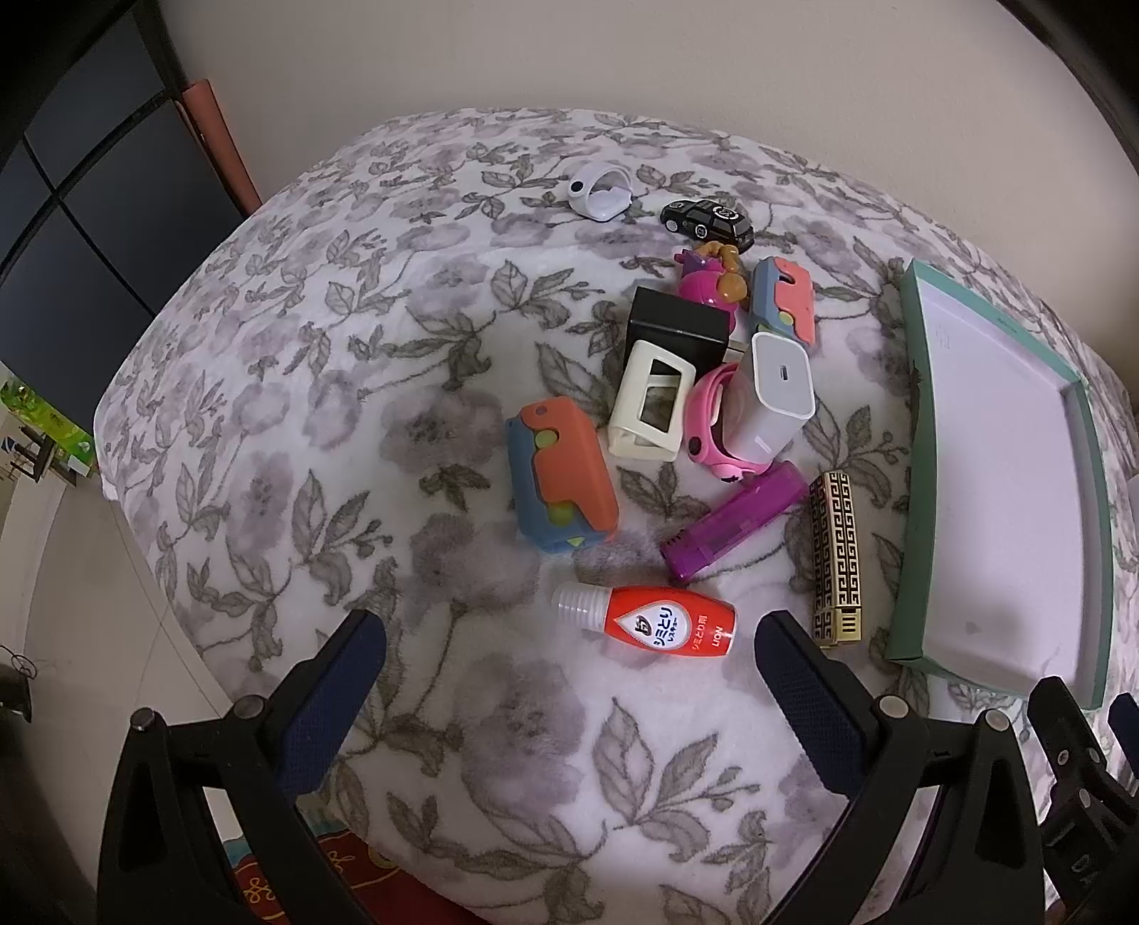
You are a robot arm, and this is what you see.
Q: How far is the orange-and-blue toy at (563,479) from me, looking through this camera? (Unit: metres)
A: About 0.189 metres from the camera.
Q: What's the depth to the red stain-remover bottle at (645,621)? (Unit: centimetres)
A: The depth is 16.3 centimetres.
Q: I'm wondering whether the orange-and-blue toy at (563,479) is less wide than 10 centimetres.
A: yes
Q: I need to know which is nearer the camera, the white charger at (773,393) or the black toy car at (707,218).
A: The white charger is nearer the lens.
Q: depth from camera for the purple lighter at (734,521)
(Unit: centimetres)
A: About 18.5 centimetres from the camera.
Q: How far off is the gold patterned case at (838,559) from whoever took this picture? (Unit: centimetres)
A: It's roughly 16.3 centimetres from the lens.
